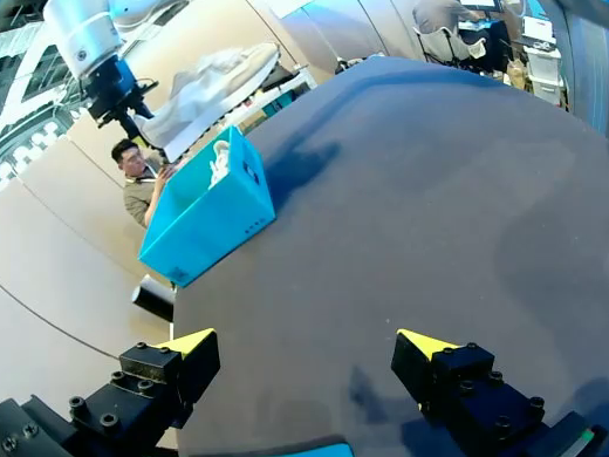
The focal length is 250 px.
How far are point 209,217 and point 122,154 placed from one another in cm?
145.7

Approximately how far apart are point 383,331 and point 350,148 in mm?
386

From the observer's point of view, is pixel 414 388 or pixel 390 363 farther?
pixel 390 363

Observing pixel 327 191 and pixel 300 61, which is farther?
pixel 300 61

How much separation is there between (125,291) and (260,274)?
1.698 metres

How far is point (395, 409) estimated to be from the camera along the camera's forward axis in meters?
0.193

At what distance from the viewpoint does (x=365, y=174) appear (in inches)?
17.11

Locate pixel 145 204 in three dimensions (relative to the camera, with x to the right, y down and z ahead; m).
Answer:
(-1.106, -0.180, 1.470)

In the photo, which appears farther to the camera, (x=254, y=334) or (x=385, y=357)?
(x=254, y=334)

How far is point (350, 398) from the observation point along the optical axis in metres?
0.225

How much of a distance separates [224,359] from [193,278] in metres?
0.244

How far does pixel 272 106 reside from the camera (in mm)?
1706

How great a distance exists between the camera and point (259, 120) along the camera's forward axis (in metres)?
2.047

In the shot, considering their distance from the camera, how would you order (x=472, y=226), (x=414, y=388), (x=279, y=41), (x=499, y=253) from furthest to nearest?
(x=279, y=41)
(x=472, y=226)
(x=499, y=253)
(x=414, y=388)

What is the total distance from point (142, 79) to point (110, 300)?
211.2 centimetres

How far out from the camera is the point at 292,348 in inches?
12.03

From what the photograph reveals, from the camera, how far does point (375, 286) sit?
0.298 metres

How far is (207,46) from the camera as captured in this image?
1.714 m

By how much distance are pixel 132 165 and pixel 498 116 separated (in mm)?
1914

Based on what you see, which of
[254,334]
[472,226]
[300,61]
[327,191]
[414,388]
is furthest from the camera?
[300,61]

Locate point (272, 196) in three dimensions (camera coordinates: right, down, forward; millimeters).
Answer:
(-74, -74, 564)

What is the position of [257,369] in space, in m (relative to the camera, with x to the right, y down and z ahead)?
(-0.069, 0.203, 0.312)

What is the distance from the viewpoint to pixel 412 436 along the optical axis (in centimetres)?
16.3
